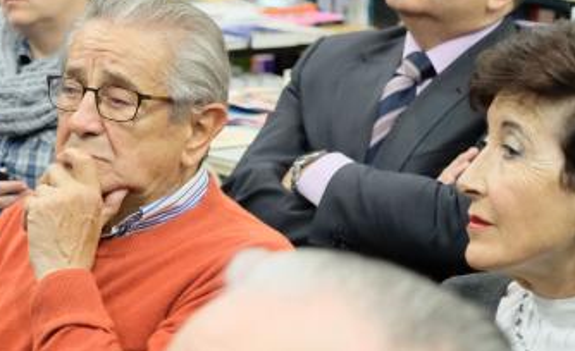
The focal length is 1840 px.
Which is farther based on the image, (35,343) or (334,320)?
(35,343)

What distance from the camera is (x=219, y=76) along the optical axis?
2.65 m

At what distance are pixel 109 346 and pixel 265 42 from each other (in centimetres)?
300

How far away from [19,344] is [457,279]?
63 centimetres

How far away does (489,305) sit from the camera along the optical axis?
257cm

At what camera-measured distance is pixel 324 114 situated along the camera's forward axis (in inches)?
140

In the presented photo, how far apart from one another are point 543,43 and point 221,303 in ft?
3.99

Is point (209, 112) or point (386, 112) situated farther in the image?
point (386, 112)

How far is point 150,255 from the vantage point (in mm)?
2495

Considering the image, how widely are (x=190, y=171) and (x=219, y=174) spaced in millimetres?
1289

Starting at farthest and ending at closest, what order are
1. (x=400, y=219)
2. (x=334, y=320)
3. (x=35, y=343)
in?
(x=400, y=219) → (x=35, y=343) → (x=334, y=320)

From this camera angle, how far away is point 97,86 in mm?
2583

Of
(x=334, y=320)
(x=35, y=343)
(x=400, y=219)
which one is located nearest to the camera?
(x=334, y=320)

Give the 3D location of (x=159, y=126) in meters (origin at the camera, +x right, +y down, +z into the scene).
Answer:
(-0.18, -0.07, 2.56)

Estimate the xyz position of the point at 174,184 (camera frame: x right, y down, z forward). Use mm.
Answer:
(-160, 13, 2607)

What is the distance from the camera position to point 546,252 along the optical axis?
245 centimetres

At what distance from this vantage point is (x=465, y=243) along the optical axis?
309 cm

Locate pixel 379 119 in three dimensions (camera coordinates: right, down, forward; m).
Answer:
(0.17, -0.11, 3.50)

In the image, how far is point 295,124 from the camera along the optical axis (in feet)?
11.8

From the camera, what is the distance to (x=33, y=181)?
3779 mm

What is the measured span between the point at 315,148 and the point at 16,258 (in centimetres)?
112

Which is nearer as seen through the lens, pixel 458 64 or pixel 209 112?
pixel 209 112

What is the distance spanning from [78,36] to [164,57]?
144 millimetres
